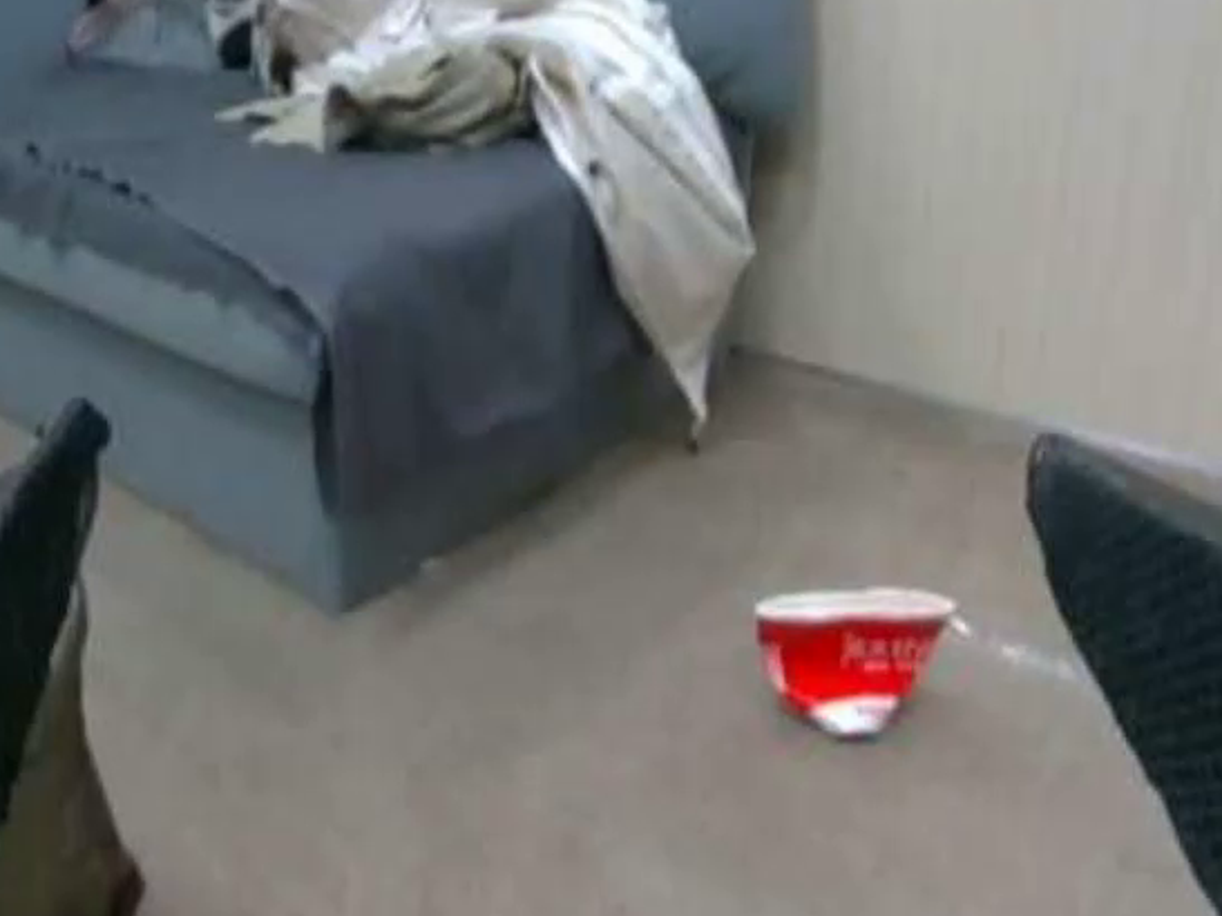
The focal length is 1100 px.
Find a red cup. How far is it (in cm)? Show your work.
Location: (843, 651)
Opposite edges: (768, 669), (928, 660)
Size in the image = sqrt((928 - 768)**2 + (669 - 660)**2) = 160 px
Real size ~ 12.6 cm
Depth = focal length * real size / size in the image = 1100 * 12.6 / 160 = 86.6 cm
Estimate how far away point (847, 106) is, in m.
1.379
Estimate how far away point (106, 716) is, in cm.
97.5
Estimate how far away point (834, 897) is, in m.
0.751
